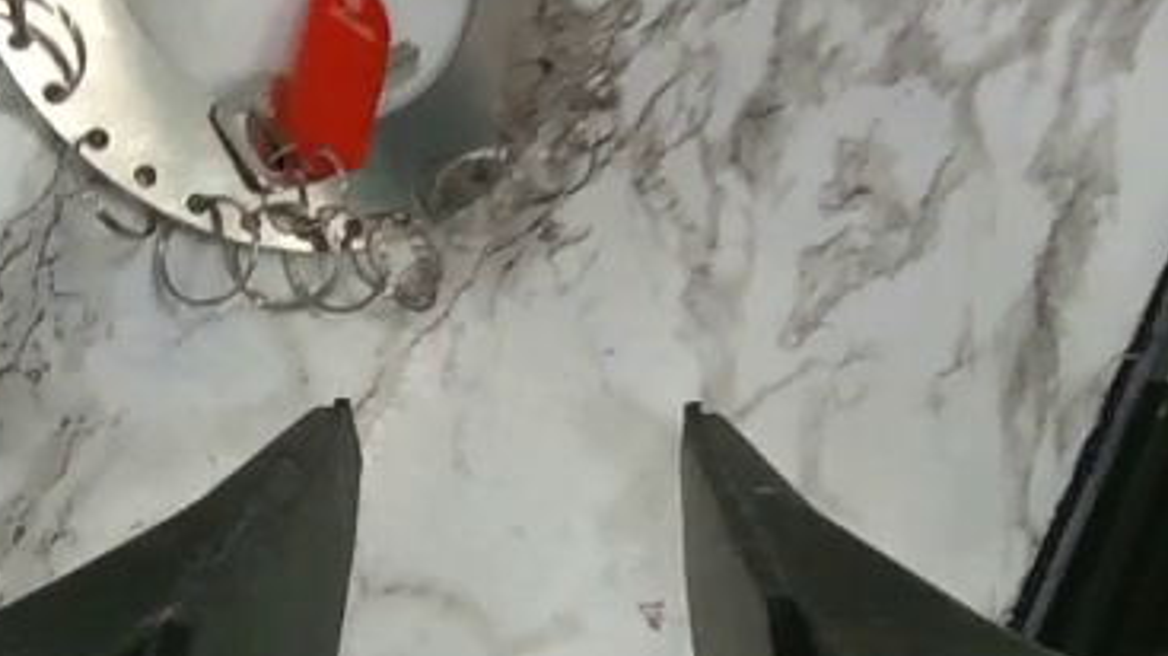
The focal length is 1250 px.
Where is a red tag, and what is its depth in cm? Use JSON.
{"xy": [326, 97], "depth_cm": 26.2}
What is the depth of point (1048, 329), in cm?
39.2
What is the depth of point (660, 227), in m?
0.317
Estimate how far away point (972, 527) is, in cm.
36.6
